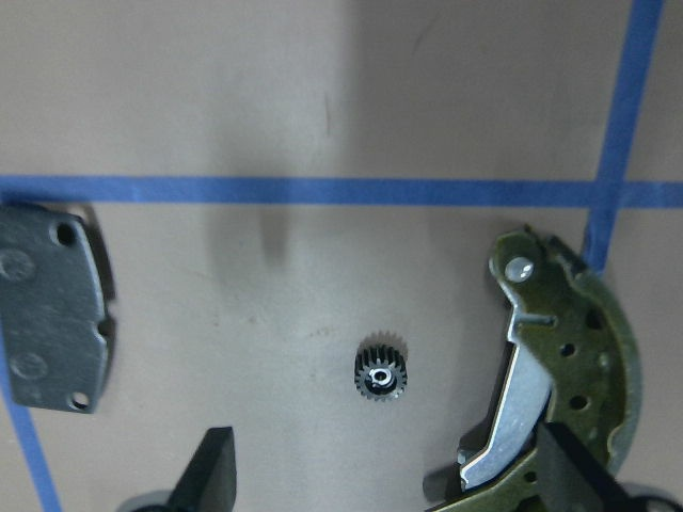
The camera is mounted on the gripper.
The spot at (647, 50) lies at roughly 15.9 cm from the camera.
The spot at (550, 415) lies at roughly 20.1 cm from the camera.
As the crow flies, the spot at (250, 450) to the spot at (82, 45) is 17.9 cm.
